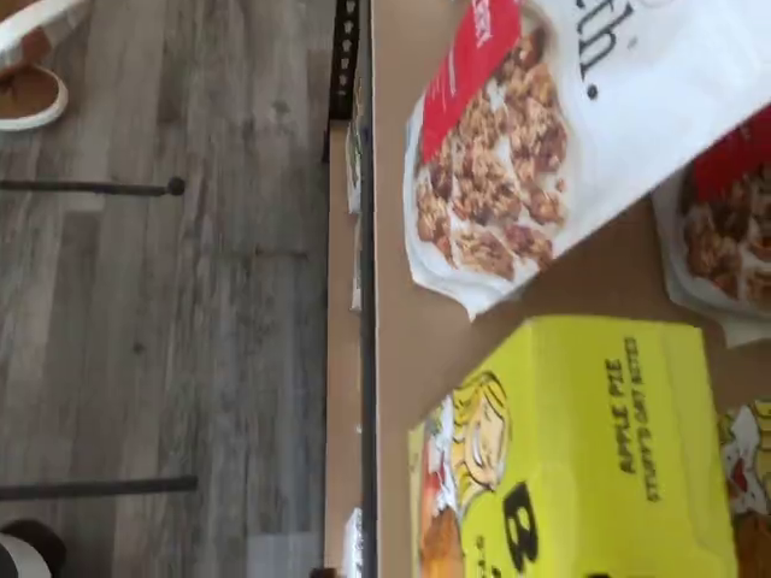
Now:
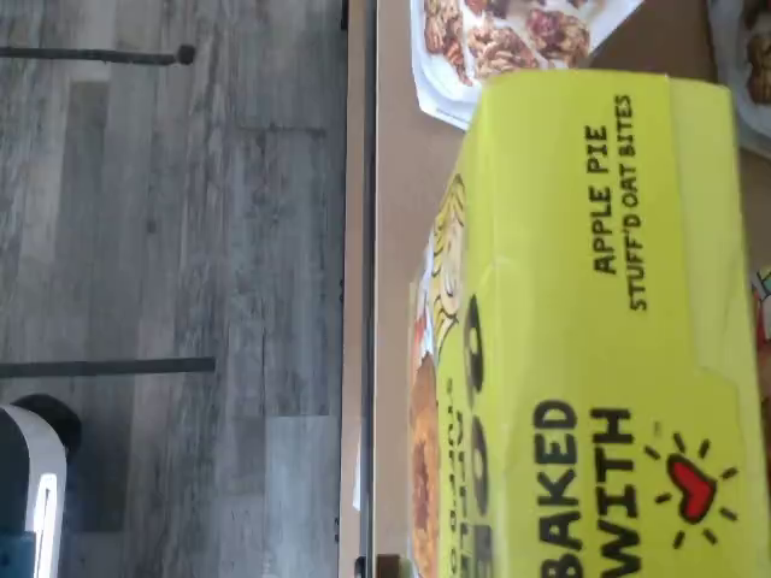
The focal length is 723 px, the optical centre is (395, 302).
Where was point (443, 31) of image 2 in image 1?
[434, 226]
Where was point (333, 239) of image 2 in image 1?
[314, 356]
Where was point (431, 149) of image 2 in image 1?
[424, 314]
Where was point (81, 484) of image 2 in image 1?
out of view
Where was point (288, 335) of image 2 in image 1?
[271, 452]
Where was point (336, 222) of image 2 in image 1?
[318, 340]
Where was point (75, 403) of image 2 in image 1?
[57, 527]
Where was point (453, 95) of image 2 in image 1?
[442, 273]
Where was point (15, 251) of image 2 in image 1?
[3, 374]
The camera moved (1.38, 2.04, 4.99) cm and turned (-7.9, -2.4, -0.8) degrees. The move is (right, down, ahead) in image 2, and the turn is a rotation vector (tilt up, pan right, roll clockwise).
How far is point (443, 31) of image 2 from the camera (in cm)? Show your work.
Same point in image 1: (434, 226)
Lens distortion: small
With the camera's turn undone = (434, 226) rotated by (7.9, 2.4, 0.8) degrees = (468, 123)
Parallax in y = 123 − 31 = 92 px
Pixels from centre = 123 − 302 = -179 px
Depth = (focal length × move down − pixels from centre × move ahead) ÷ parallax = (723 × 2.04 − (-179) × 4.99) ÷ 92 = (1474.92 − (-893.21)) ÷ 92 = 2368.13 ÷ 92 = 25.7 cm
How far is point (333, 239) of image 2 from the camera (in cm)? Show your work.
Same point in image 1: (314, 356)
Lens distortion: small
With the camera's turn undone = (314, 356) rotated by (7.9, 2.4, 0.8) degrees = (345, 255)
Parallax in y = 255 − 239 = 16 px
Pixels from centre = 255 − 302 = -47 px
Depth = (focal length × move down − pixels from centre × move ahead) ÷ parallax = (723 × 2.04 − (-47) × 4.99) ÷ 16 = (1474.92 − (-234.53)) ÷ 16 = 1709.45 ÷ 16 = 106.8 cm
